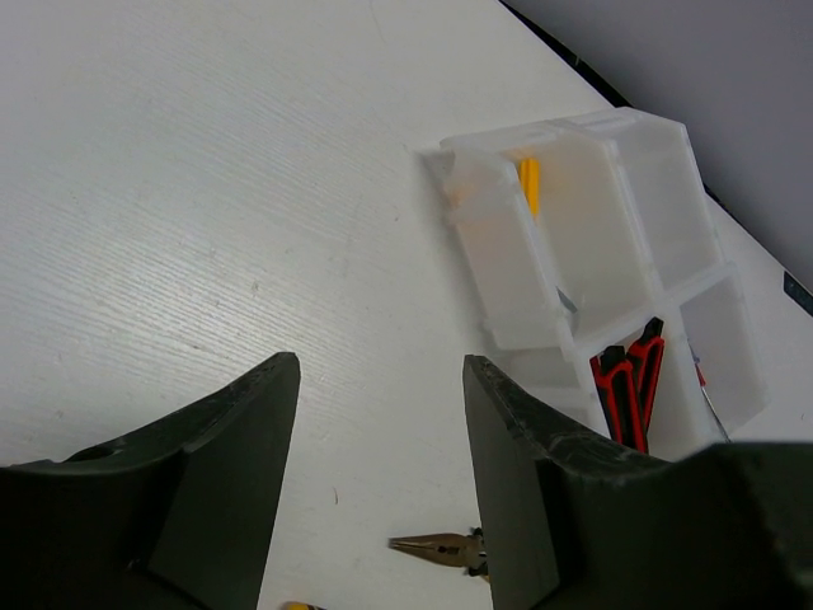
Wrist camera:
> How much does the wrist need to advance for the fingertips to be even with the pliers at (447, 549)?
0.010 m
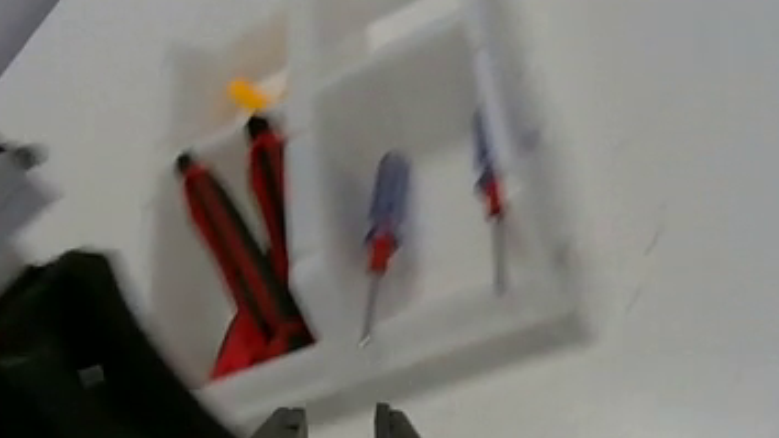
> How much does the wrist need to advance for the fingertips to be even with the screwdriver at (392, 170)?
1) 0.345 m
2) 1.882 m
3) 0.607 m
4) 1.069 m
1)
